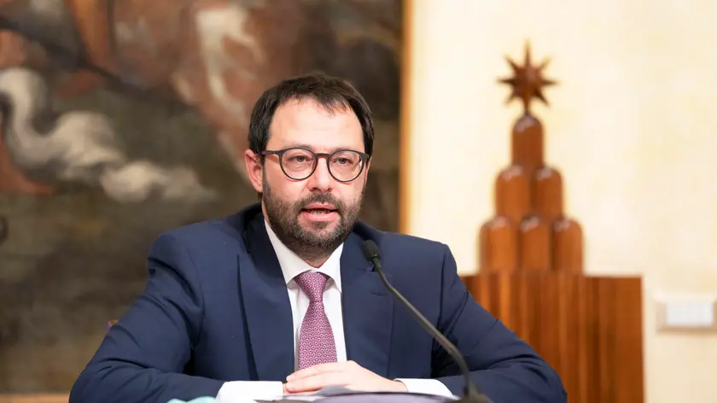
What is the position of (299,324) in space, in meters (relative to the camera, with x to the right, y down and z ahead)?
(-0.14, 0.29, 3.68)

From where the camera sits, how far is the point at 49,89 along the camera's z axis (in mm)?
5676

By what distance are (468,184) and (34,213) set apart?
1.78m

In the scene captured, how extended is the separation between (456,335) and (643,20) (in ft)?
9.61

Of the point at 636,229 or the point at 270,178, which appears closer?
the point at 270,178

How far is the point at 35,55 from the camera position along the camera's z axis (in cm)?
568

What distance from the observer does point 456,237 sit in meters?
6.32

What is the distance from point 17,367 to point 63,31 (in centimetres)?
123

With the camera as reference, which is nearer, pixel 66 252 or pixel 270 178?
pixel 270 178

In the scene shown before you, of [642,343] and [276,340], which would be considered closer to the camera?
[276,340]

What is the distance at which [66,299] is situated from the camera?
5633mm

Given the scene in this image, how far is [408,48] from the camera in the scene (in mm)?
6316

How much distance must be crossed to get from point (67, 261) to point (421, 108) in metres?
1.62

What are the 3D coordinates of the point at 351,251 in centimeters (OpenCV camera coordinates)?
(-2, 13, 398)

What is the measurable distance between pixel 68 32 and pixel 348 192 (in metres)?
2.41

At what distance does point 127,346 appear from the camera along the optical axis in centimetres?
326

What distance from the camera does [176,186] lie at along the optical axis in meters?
5.87

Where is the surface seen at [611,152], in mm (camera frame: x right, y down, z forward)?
(1027, -199, 6352)

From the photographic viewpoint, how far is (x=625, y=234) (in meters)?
6.29

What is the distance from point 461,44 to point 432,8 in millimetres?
193

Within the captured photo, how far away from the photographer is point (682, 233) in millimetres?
6258
